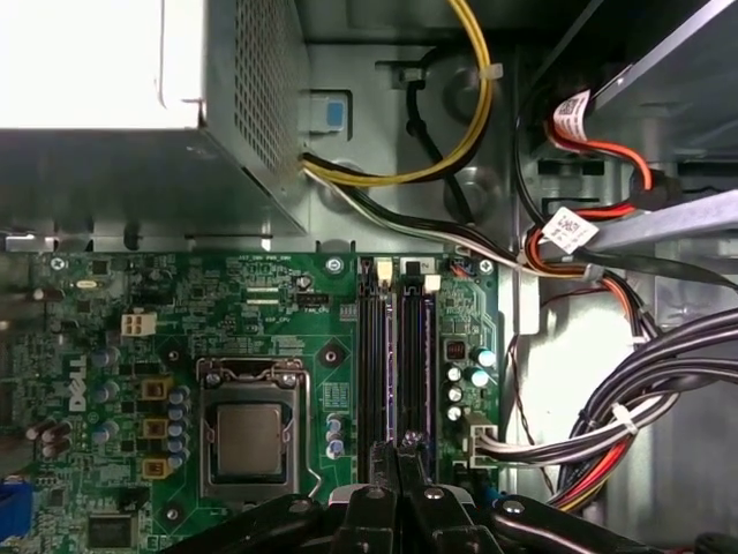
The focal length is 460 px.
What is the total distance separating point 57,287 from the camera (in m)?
0.22

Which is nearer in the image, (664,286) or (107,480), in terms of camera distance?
(664,286)

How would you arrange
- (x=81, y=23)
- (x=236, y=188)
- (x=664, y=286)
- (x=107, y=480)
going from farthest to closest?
(x=107, y=480)
(x=664, y=286)
(x=236, y=188)
(x=81, y=23)

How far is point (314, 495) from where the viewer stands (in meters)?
0.21

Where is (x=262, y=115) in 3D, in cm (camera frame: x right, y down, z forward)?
(-2.9, -4.6, 12.5)

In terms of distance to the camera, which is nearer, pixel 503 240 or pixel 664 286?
pixel 664 286

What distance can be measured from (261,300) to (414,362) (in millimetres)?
78

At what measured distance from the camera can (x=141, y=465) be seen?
0.708ft

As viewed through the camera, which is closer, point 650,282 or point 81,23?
point 81,23

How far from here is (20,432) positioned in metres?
0.21

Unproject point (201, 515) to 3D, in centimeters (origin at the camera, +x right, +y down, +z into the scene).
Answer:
(-7.9, 11.1, 21.6)

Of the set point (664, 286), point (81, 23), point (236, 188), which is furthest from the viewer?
point (664, 286)

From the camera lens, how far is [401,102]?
233 mm

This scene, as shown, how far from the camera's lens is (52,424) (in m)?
0.21

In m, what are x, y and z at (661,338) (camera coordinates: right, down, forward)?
(0.108, 0.020, 0.166)

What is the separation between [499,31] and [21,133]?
0.686 feet

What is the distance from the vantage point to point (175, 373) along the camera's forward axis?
217mm

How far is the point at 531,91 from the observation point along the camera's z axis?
0.742ft

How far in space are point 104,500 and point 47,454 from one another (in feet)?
0.11

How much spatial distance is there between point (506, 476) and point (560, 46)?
0.655ft

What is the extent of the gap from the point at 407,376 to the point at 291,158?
0.359 feet

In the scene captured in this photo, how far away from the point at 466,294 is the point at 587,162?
3.58 inches

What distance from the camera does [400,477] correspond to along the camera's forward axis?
118 millimetres
